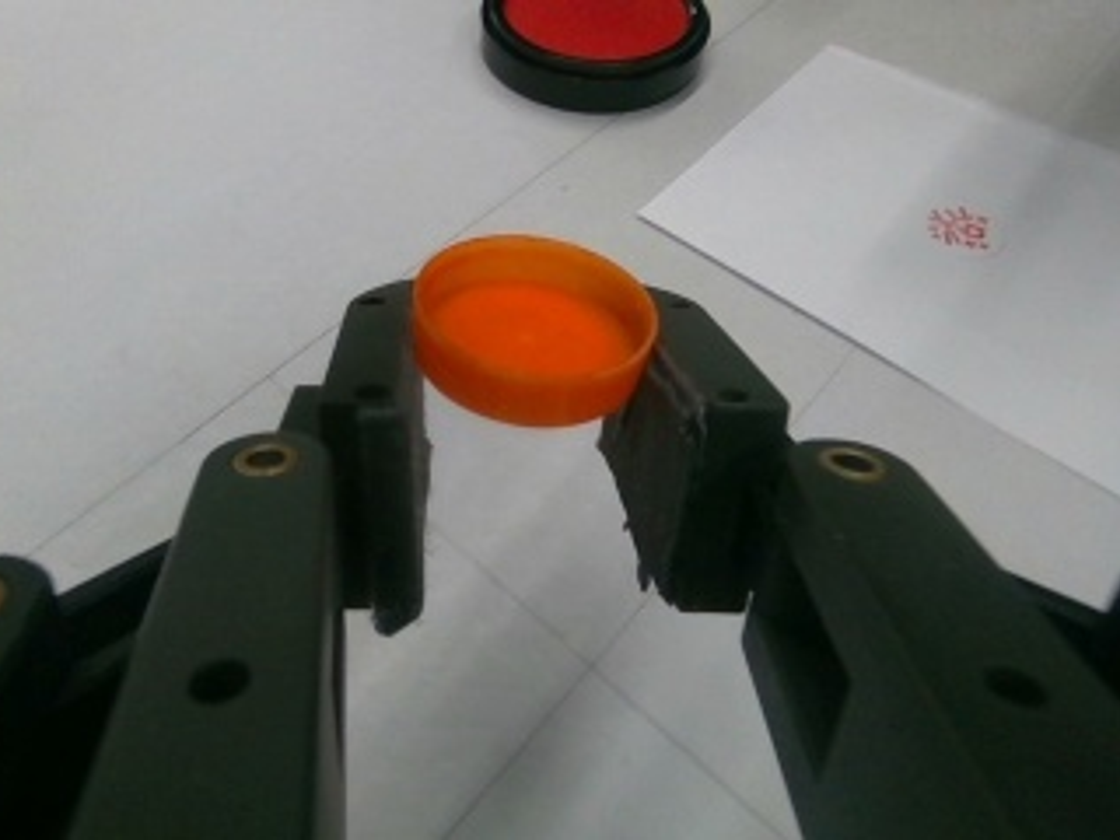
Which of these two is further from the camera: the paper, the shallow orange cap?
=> The paper.
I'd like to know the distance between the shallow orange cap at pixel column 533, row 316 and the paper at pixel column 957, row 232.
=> 17 cm.
